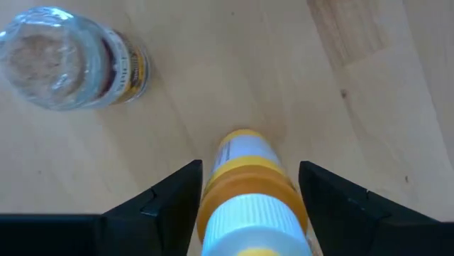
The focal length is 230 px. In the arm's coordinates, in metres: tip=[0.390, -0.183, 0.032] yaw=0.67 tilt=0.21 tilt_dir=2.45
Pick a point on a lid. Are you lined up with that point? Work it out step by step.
Lid: at (252, 227)
Going straight down, the gripper lands at: (250, 170)
Error right in the picture ~ -0.001 m
Error up in the picture ~ 0.005 m, after correcting for the viewing angle (in raw pixels, the point is below the landing spot)
Picture right, in the arm's axes = (cos(yaw), sin(yaw)) = (cos(0.67), sin(0.67)) = (0.784, 0.621)
Picture up, in the arm's axes = (-sin(yaw), cos(yaw)) = (-0.621, 0.784)
Move = error right * picture right + error up * picture up = -0.001 * (0.784, 0.621) + 0.005 * (-0.621, 0.784) = (-0.004, 0.003) m
New position = tip + move = (0.390, -0.183) + (-0.004, 0.003) = (0.386, -0.180) m
Length of the move = sqrt((-0.004)**2 + 0.003**2) = 0.005 m
Lined up (within 0.02 m)? 0.005 < 0.02, so yes
